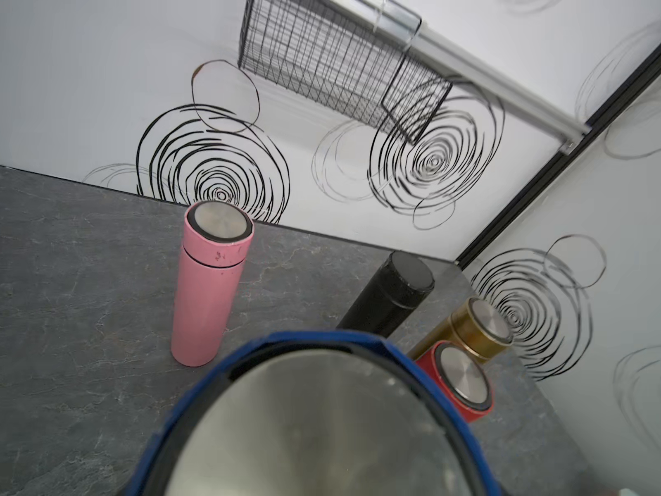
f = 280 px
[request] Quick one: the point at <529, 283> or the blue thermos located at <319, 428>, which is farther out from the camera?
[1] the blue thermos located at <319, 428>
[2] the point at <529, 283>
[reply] 2
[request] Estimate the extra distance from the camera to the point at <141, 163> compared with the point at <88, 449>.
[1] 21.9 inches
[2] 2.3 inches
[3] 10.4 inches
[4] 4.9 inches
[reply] 3
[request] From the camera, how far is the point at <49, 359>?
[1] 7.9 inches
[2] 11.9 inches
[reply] 2
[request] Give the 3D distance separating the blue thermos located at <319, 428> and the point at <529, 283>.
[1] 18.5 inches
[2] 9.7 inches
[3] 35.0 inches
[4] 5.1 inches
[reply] 3
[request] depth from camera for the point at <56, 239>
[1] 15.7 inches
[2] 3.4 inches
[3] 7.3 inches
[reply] 1
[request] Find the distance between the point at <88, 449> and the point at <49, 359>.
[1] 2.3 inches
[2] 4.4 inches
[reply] 2
